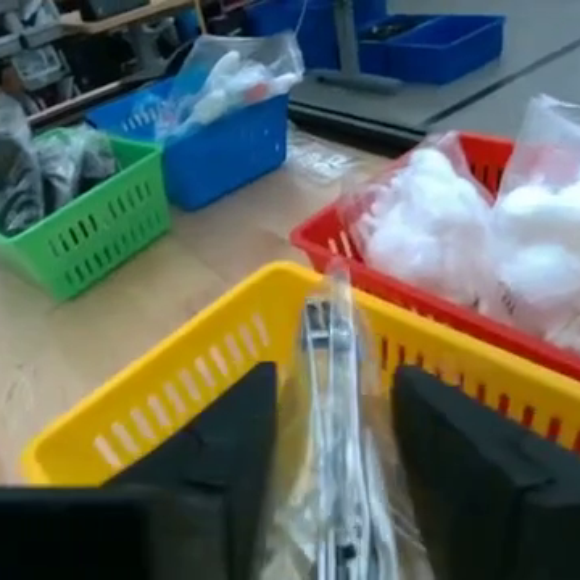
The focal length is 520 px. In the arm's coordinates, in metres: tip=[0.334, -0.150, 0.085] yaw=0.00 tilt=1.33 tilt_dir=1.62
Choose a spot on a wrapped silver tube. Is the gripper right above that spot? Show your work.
Wrapped silver tube: at (331, 401)
Where the gripper would land: (331, 380)
Error right in the image ≈ 0.000 m
Error up in the image ≈ -0.004 m
Image right, in the arm's axes = (cos(yaw), sin(yaw)) = (cos(0.00), sin(0.00)) = (1.000, 0.000)
Image up, in the arm's axes = (-sin(yaw), cos(yaw)) = (0.000, 1.000)
Move = error right · image right + error up · image up = 0.000 · (1.000, 0.000) + (-0.004) · (0.000, 1.000) = (0.000, -0.004) m
Target = tip + move = (0.334, -0.150) + (0.000, -0.004) = (0.334, -0.154) m
Distance to move = √(0.000² + (-0.004)²) = 0.004 m
Lined up (within 0.02 m)? 0.004 < 0.02, so yes
